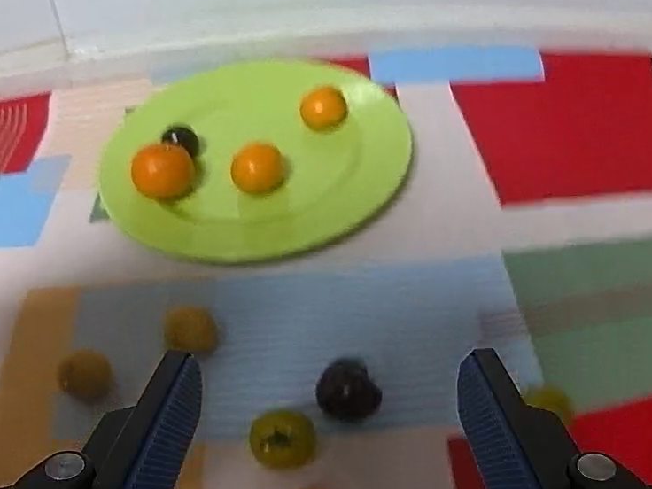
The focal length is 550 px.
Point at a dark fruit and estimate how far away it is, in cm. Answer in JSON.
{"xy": [181, 137], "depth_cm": 36.8}
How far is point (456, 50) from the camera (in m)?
0.453
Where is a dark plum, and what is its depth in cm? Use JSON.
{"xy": [346, 388], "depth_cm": 23.0}
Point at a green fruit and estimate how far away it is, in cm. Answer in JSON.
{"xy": [283, 437], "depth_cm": 21.5}
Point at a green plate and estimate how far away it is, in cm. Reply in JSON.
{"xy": [358, 189], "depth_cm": 33.9}
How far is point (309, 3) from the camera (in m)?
0.438
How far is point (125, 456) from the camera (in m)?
0.078
